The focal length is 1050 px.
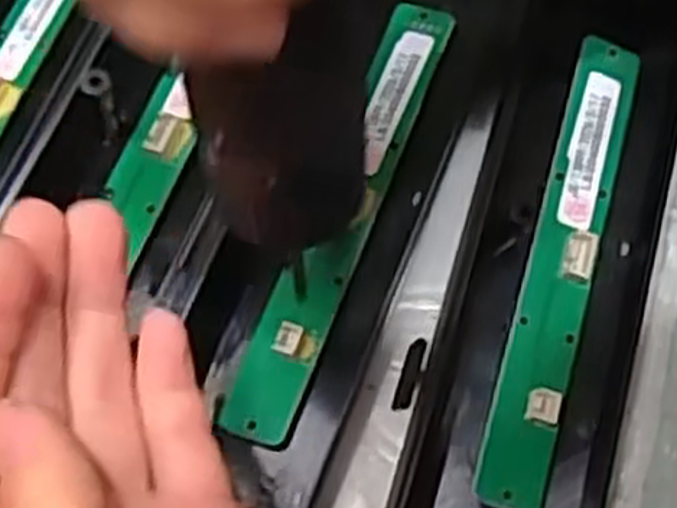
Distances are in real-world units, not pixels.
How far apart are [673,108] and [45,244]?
0.185m

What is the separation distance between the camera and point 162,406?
23.6cm

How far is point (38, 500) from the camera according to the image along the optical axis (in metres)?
0.187

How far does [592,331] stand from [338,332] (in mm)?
70

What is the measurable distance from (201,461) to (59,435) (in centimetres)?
4.5

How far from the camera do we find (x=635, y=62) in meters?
0.306

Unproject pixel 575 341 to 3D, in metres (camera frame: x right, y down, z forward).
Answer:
(0.064, 0.024, 0.280)

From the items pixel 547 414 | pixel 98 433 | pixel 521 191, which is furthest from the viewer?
pixel 521 191

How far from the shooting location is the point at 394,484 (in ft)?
0.906

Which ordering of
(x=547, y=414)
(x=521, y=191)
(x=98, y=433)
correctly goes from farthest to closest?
1. (x=521, y=191)
2. (x=547, y=414)
3. (x=98, y=433)

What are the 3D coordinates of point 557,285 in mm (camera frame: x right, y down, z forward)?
(59, 8, 281)

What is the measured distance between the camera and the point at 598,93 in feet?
0.988

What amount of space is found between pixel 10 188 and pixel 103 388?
0.280 ft

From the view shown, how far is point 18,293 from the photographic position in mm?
218

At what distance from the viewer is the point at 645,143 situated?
304 millimetres

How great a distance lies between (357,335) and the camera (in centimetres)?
29.3

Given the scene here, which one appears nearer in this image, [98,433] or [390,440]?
[98,433]

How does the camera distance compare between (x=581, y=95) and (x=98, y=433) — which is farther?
(x=581, y=95)

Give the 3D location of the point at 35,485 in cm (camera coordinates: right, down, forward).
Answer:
(-5.3, 4.0, 18.9)

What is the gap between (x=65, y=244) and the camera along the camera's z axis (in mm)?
237
